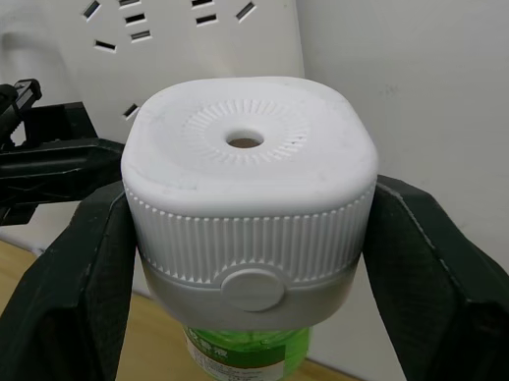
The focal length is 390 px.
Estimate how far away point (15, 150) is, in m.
0.16
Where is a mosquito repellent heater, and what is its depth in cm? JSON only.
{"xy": [250, 176], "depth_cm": 7.4}
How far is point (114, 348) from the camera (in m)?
0.07
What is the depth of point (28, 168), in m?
0.15
